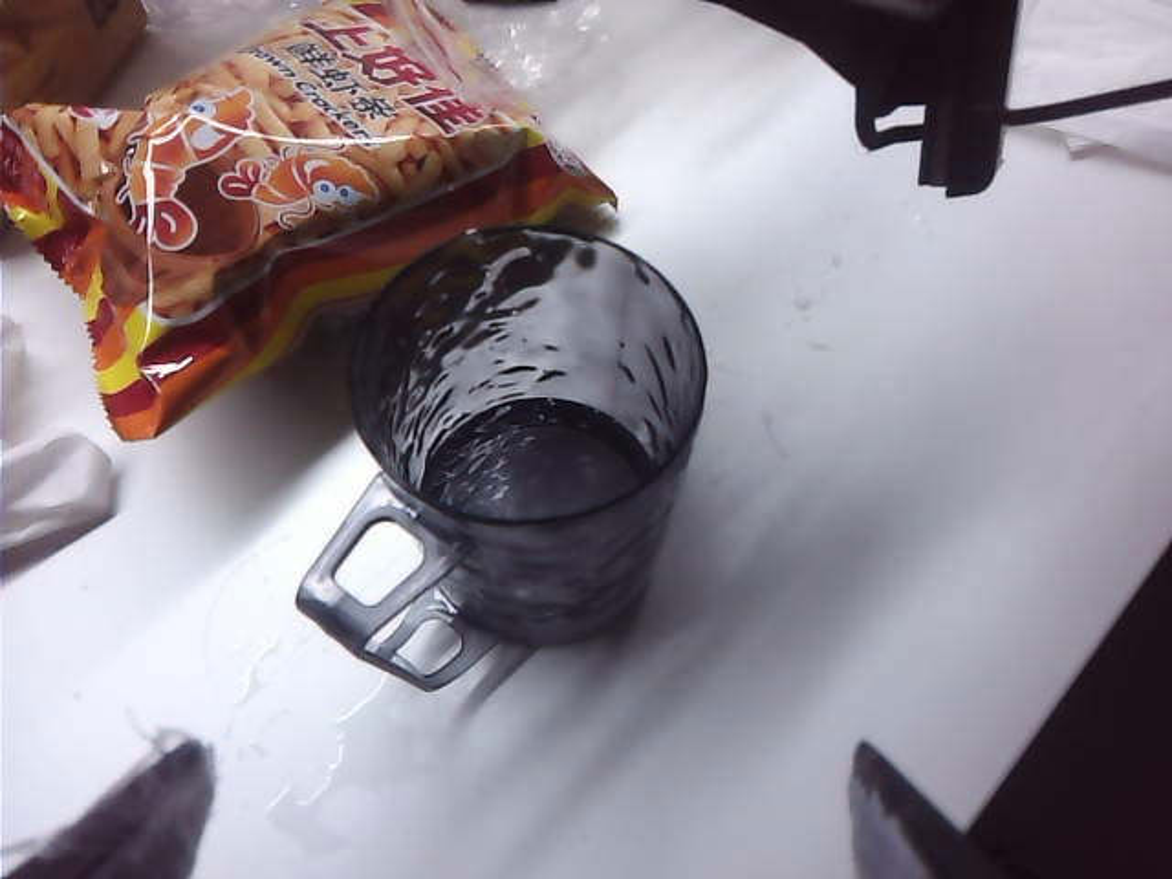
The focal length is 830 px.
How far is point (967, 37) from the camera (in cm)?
16.6
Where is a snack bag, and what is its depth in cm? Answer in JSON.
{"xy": [277, 174], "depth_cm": 24.2}
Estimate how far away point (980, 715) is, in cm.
24.0
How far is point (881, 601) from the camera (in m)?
0.255
